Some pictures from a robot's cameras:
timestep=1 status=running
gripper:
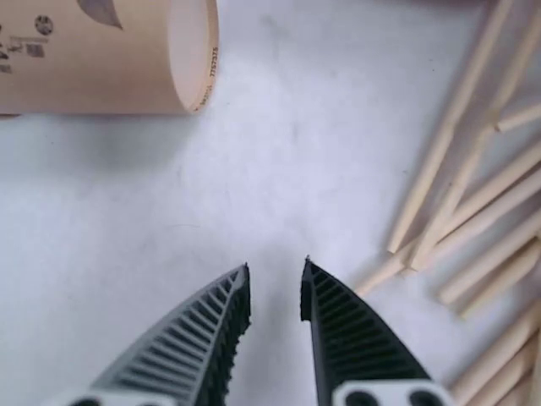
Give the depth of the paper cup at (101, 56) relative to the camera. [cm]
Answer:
13.1 cm
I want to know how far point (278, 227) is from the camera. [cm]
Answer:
17.2 cm
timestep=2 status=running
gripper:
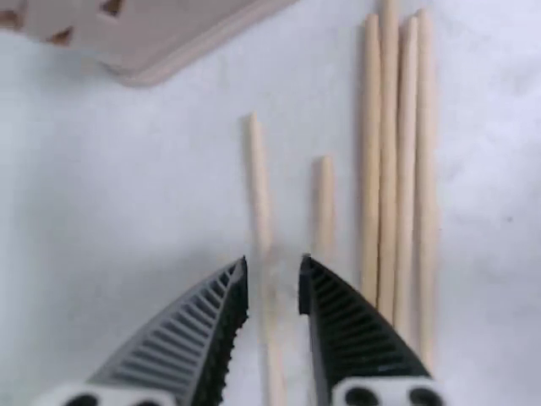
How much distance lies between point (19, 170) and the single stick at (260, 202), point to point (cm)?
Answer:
11.0 cm
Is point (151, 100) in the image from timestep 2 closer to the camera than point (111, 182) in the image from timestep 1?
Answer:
yep
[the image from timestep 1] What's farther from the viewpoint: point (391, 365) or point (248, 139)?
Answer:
point (248, 139)
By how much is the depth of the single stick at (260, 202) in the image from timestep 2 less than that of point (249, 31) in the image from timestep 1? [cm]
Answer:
2.9 cm
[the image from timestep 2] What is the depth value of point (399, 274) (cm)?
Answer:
15.0 cm
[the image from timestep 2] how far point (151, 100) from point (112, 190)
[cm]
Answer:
4.3 cm
